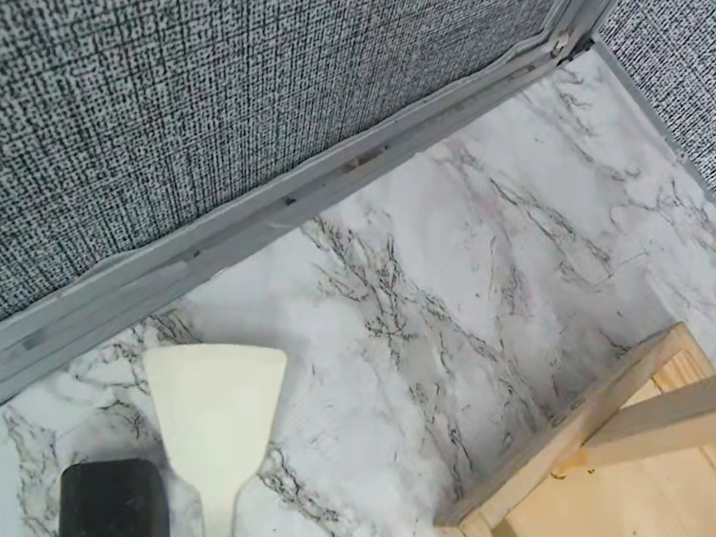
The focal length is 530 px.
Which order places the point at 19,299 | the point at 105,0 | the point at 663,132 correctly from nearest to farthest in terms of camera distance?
1. the point at 105,0
2. the point at 19,299
3. the point at 663,132

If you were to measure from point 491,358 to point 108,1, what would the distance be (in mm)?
287

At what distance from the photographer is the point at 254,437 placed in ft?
1.017

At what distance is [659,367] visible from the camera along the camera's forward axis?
0.350 meters

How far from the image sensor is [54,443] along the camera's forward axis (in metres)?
0.312

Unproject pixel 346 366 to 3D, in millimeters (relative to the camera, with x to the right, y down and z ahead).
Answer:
(-5, 63, 357)

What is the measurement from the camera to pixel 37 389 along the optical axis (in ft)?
1.058

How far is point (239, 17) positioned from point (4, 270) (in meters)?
0.197

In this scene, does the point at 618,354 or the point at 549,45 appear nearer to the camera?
the point at 618,354

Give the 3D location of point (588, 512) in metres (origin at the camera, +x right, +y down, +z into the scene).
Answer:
(0.165, 0.164, 0.344)

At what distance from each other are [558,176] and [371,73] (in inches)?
6.93

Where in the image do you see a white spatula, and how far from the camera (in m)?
(218, 421), 0.305 m

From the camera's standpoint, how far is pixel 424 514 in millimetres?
328

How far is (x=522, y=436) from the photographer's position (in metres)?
0.362

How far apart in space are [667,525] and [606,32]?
465 mm

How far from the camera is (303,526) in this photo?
1.029ft

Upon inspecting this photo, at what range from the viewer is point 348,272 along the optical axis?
38.4 cm

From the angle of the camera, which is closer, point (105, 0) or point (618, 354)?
point (105, 0)
